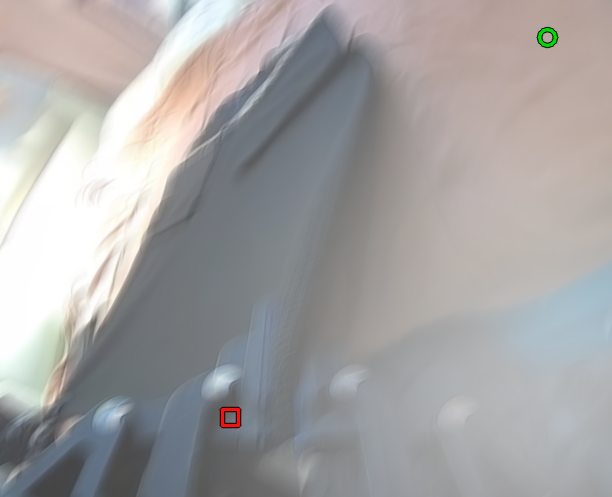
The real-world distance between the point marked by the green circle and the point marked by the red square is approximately 250mm.
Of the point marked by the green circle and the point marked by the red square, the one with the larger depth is the point marked by the green circle.
